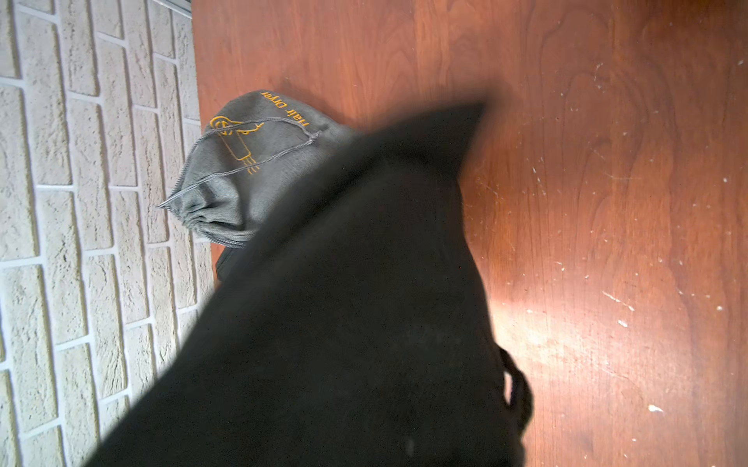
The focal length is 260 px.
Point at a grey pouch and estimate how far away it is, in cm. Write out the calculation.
Position in the image: (251, 170)
Edge pixels: (189, 229), (304, 103)
Span in the image = sqrt((304 - 189)**2 + (229 - 103)**2) = 171 px
Physical span ~ 19.7 cm
Distance from the camera = focal length * physical span / span in the image = 260 * 19.7 / 171 = 30.0 cm
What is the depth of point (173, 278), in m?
0.602
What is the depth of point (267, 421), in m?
0.069
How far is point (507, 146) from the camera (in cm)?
22.6
